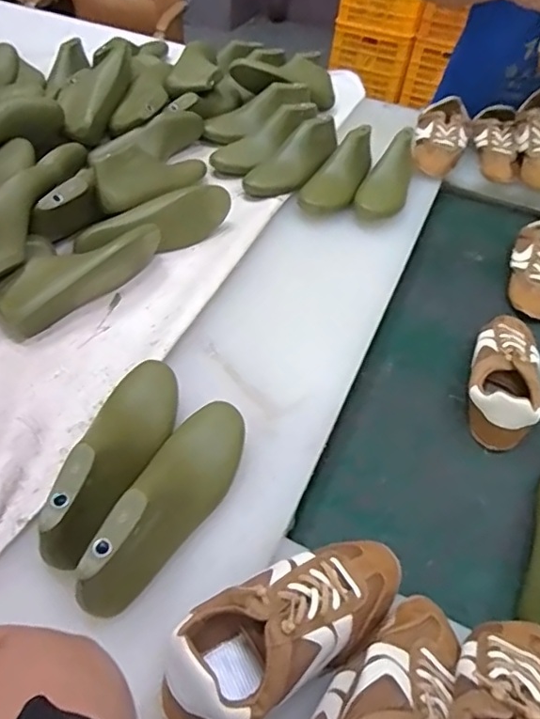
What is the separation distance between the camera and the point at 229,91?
3.776 feet

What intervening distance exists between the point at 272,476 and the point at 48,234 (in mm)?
503

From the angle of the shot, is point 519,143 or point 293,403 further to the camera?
point 519,143

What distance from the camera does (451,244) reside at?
1.030 m

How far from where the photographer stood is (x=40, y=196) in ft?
2.469

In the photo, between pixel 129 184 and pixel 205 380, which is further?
pixel 129 184

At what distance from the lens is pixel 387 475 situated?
69.4 cm

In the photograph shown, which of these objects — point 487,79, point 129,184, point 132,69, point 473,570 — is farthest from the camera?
point 487,79

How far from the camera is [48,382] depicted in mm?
670

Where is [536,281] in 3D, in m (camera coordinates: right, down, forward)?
(0.437, -0.129, 0.929)

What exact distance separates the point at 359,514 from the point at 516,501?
195 mm

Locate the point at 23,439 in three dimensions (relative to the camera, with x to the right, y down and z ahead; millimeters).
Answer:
(-278, 90, 610)

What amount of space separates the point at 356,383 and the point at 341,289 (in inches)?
6.43

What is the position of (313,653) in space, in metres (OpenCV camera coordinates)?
(0.036, 0.245, 0.470)

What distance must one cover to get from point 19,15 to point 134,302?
54.28 inches

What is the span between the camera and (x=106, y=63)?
1002 millimetres

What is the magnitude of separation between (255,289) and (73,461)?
404 millimetres

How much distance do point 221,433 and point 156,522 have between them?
5.26 inches

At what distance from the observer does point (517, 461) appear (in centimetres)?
73.2

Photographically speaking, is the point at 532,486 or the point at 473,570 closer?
the point at 473,570

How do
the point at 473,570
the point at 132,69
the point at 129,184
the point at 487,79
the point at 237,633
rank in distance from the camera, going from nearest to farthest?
the point at 237,633
the point at 473,570
the point at 129,184
the point at 132,69
the point at 487,79

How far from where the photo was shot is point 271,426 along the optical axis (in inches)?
26.61

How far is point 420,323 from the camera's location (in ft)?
2.892
